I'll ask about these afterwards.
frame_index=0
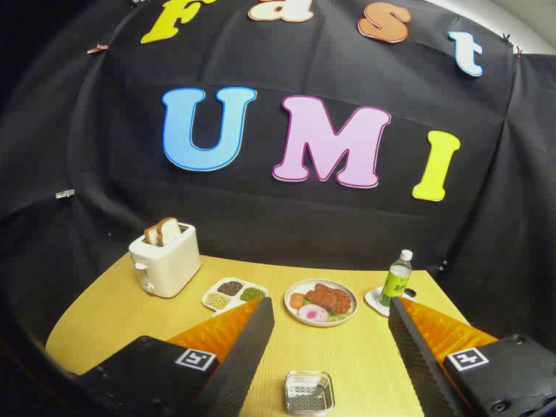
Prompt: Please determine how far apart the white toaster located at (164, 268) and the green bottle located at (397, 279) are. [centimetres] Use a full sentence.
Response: The direct distance between the white toaster located at (164, 268) and the green bottle located at (397, 279) works out to 59.8 centimetres.

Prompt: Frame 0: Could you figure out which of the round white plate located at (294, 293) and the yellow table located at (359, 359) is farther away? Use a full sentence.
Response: Between the round white plate located at (294, 293) and the yellow table located at (359, 359), the more distant from the lens is the round white plate.

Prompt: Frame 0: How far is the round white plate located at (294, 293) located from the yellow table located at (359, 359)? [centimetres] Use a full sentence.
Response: The Euclidean distance from the round white plate located at (294, 293) to the yellow table located at (359, 359) measures 28.7 centimetres.

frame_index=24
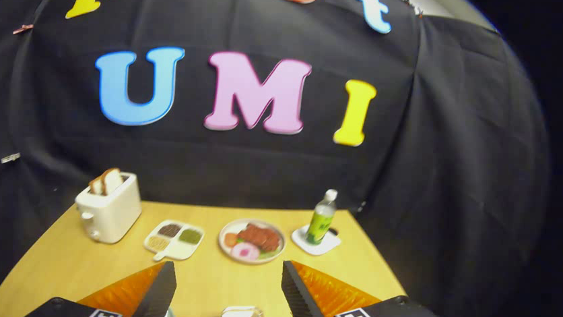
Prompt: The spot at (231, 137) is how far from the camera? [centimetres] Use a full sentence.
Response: The distance from the camera to the spot at (231, 137) is 73.1 centimetres.

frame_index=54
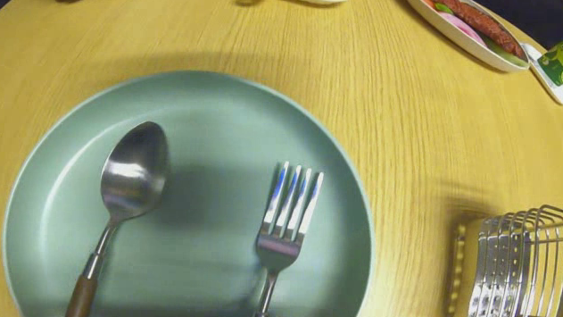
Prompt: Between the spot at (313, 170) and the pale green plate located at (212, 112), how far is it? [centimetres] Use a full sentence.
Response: The distance from the pale green plate located at (212, 112) to the spot at (313, 170) is 7.2 centimetres.

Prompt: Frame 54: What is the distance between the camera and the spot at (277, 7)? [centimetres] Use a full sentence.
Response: The z-distance from the camera to the spot at (277, 7) is 24.8 centimetres.

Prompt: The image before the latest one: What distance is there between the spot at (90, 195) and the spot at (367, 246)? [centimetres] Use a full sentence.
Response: The 3D distance between the spot at (90, 195) and the spot at (367, 246) comes to 90.5 centimetres.

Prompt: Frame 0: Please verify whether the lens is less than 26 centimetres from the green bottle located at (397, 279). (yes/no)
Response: no

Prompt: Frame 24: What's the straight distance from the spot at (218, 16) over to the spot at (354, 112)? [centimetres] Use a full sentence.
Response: The actual distance between the spot at (218, 16) and the spot at (354, 112) is close to 63.6 centimetres.

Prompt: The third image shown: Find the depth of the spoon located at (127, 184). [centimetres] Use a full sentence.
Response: The camera depth at the spoon located at (127, 184) is 14.1 centimetres.

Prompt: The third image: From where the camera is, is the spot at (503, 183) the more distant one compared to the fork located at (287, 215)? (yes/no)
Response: yes

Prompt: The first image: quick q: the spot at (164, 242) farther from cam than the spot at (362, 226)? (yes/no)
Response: no

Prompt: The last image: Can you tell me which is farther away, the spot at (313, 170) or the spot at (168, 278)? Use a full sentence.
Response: Seen from the camera, of the spot at (313, 170) and the spot at (168, 278) the further one is the spot at (313, 170).

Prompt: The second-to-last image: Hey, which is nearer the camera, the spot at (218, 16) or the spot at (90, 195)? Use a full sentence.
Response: When the spot at (218, 16) and the spot at (90, 195) are compared by distance to the camera, the closer is the spot at (90, 195).

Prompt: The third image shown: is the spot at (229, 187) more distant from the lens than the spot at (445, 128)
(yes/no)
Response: no

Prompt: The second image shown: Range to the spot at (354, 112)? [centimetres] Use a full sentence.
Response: The camera is separated from the spot at (354, 112) by 84.1 centimetres.

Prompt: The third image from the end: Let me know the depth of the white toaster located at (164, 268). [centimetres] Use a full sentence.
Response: The camera depth at the white toaster located at (164, 268) is 56.3 centimetres.

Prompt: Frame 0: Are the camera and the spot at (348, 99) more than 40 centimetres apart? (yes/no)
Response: yes

